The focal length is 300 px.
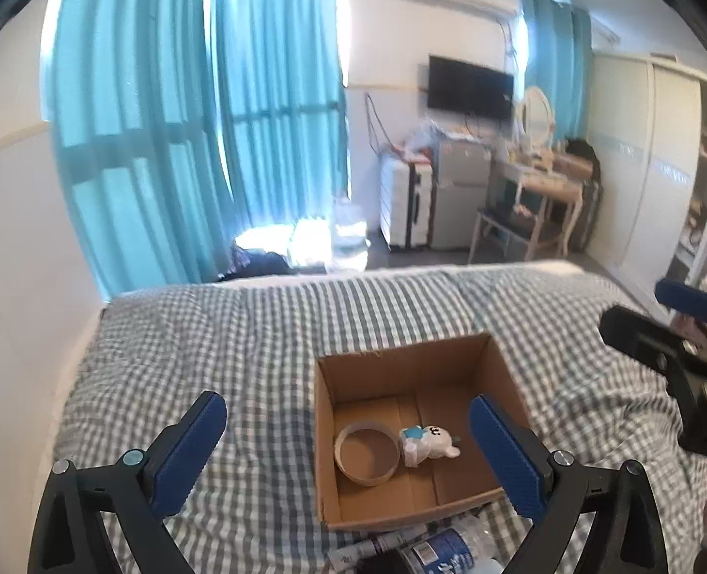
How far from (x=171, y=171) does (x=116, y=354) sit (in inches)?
42.99

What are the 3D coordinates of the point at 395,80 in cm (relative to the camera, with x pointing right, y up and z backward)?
(30.9, 151.8, -177.8)

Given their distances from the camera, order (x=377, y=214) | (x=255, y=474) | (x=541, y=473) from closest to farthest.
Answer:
1. (x=541, y=473)
2. (x=255, y=474)
3. (x=377, y=214)

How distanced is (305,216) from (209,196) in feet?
2.874

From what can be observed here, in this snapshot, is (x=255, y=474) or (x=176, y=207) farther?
(x=176, y=207)

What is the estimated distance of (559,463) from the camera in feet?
0.185

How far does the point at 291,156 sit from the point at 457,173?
1.223 meters

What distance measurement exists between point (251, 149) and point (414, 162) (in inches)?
47.20

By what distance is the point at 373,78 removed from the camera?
1.769 metres

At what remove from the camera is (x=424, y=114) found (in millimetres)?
1922

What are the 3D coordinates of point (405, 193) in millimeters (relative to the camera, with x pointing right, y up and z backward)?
(338, 609, -1857)

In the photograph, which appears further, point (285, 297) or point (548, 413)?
point (285, 297)

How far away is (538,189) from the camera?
1282 mm

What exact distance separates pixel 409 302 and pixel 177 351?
43.1 cm

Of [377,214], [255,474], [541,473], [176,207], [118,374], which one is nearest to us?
[541,473]

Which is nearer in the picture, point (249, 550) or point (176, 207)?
point (249, 550)

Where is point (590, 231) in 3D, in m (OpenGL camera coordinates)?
(2.181, 0.562, -2.072)

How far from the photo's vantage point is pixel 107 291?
70.7 centimetres

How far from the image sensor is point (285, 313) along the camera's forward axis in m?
0.528

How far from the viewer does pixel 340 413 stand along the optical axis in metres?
0.382

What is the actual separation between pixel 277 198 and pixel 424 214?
45.22 inches

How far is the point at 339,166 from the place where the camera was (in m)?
2.213

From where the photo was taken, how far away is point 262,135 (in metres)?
1.960
